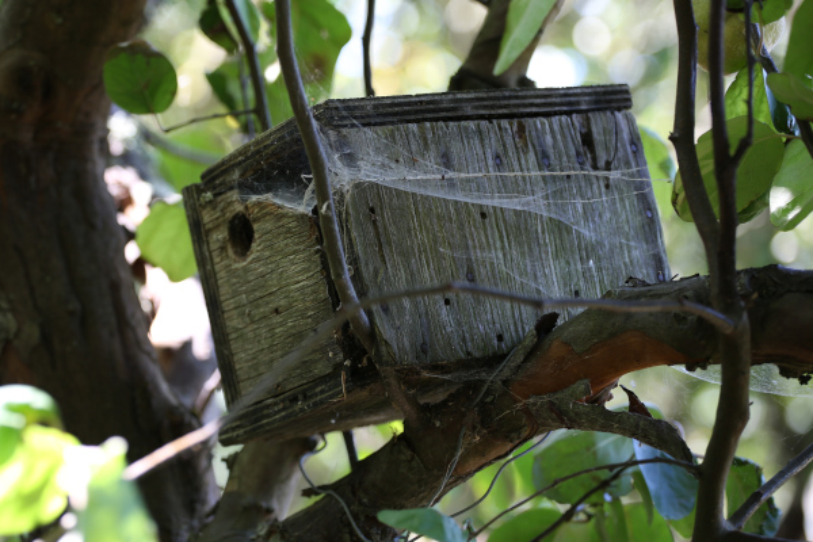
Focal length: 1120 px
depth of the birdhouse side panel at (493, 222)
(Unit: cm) 82.9 centimetres
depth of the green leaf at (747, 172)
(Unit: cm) 73.3 centimetres
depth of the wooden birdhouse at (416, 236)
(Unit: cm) 80.1 centimetres
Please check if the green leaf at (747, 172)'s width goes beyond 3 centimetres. yes
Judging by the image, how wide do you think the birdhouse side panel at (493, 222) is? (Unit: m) 0.224 metres
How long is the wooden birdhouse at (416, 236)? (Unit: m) 0.345 metres
